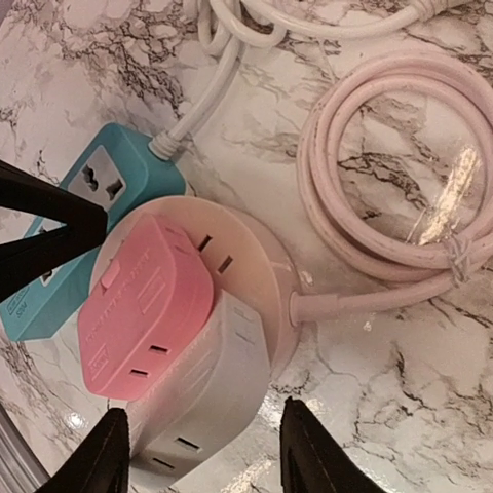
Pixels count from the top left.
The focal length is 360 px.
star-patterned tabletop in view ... No
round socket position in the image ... (272, 278)
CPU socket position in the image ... No CPU socket visible
